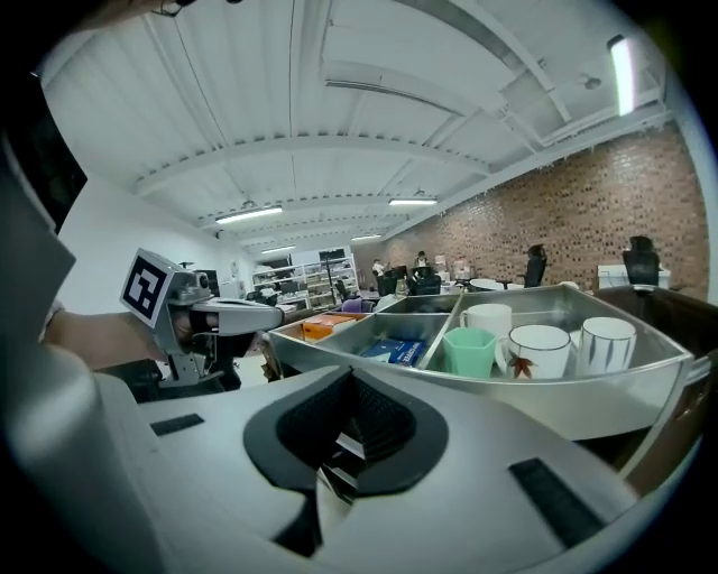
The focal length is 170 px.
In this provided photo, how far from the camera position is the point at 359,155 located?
6.893 feet

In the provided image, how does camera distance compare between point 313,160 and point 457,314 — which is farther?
point 313,160

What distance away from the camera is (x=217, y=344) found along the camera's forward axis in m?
0.17

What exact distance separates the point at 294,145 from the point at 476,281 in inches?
142.06

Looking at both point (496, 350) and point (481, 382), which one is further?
point (496, 350)

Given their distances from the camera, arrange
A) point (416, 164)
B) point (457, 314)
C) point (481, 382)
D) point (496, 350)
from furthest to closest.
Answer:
1. point (416, 164)
2. point (457, 314)
3. point (496, 350)
4. point (481, 382)

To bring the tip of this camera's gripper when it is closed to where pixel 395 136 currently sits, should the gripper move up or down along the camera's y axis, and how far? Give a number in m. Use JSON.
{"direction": "up", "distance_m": 1.994}

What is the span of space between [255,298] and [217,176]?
7.981 ft

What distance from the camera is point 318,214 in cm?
380.2

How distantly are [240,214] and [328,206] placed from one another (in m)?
1.71

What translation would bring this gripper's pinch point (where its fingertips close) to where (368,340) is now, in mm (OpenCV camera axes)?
(38, 92, 330)

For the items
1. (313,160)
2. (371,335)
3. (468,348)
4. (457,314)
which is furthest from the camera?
(313,160)

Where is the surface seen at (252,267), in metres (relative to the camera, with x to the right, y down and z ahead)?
(-2.792, -0.494, 4.134)

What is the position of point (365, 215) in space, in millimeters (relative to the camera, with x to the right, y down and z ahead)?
(220, -1831, 4232)

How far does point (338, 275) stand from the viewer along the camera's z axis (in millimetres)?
4447

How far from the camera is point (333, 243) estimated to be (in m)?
4.41

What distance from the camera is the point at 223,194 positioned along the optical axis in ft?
7.21

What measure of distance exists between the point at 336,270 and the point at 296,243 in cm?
124.3

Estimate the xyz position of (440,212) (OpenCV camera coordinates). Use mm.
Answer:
(2061, -1810, 3739)

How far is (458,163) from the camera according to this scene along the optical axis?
2145 millimetres

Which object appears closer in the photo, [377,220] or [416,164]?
[416,164]

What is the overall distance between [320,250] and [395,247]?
2.31 metres

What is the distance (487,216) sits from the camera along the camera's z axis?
274.4 cm

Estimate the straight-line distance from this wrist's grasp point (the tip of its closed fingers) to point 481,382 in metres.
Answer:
0.13

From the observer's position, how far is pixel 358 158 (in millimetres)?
2175

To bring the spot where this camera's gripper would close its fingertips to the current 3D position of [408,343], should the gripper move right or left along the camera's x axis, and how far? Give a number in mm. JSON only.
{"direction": "right", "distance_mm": 136}

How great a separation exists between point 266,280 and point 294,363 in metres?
4.36
